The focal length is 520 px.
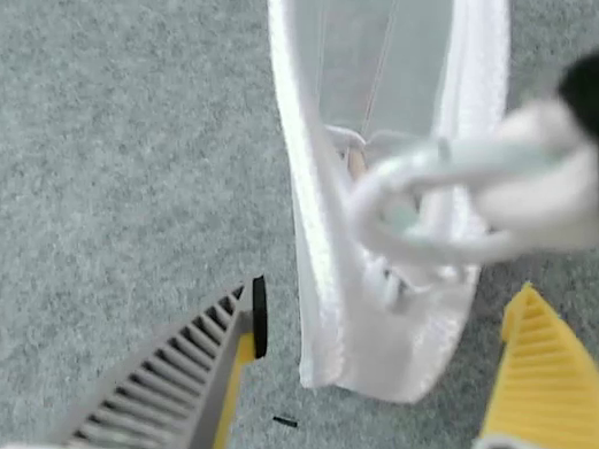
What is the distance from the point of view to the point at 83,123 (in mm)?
323

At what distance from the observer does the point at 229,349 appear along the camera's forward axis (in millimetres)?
100

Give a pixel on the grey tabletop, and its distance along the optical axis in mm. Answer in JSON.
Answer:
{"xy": [94, 149], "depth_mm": 317}

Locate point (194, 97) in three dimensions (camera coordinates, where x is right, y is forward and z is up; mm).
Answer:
(-66, 325, 80)

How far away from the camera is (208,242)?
0.295m

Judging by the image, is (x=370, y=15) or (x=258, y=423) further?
(x=370, y=15)

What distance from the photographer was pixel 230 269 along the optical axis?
11.41 inches

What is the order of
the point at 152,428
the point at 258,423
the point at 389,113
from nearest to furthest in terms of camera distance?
the point at 152,428 < the point at 258,423 < the point at 389,113

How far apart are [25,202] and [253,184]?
5.38 inches

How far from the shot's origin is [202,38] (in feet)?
1.108

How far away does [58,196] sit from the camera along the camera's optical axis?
1.013ft

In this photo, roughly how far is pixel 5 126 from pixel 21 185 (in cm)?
4.4

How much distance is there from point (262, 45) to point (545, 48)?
0.572 ft

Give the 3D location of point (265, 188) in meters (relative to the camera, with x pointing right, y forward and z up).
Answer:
(-0.020, 0.303, 0.021)

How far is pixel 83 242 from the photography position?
11.78 inches

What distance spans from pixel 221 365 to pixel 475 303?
0.702 ft

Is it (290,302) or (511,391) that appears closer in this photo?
(511,391)

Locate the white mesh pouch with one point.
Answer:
(375, 345)

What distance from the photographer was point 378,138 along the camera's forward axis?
1.005ft
